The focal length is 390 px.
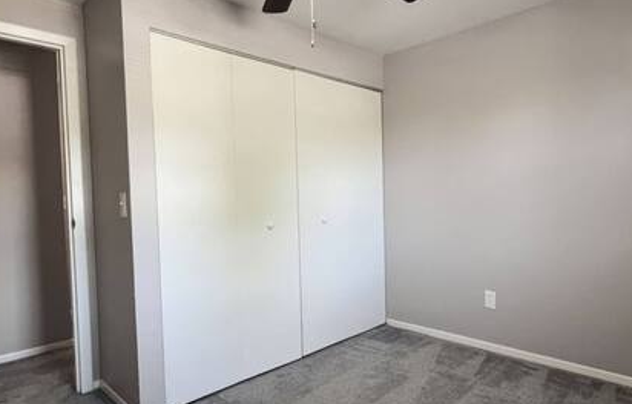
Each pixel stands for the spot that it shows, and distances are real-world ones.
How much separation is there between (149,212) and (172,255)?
257 millimetres

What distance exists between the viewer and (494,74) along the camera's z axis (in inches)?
99.9

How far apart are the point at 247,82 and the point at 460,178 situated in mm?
1590

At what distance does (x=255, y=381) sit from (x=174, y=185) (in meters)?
1.27

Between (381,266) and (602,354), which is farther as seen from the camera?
(381,266)

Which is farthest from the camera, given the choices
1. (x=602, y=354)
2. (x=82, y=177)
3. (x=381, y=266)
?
(x=381, y=266)

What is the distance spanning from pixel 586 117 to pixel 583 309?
45.7 inches

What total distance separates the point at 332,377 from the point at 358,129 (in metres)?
1.83

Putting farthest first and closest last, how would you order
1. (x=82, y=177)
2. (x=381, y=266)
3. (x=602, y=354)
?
1. (x=381, y=266)
2. (x=82, y=177)
3. (x=602, y=354)

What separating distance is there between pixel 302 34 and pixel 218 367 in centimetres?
218

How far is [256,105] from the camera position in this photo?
8.37ft

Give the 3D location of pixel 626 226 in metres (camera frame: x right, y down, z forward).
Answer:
(1.76, 0.14, 1.95)

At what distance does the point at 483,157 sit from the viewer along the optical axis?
261 centimetres

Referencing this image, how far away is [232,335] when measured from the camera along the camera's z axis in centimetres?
245

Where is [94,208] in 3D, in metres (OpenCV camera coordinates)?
(-1.24, 0.04, 2.52)

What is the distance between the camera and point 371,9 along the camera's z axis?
8.06 feet

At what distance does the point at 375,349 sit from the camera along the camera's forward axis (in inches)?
111

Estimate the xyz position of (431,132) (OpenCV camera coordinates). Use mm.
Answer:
(919, -539, 2954)

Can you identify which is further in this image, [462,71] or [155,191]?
[462,71]

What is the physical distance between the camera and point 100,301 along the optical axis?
253 cm

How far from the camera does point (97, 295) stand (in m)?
2.56

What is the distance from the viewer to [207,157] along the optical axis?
235 centimetres

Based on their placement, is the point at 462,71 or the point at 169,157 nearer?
the point at 169,157
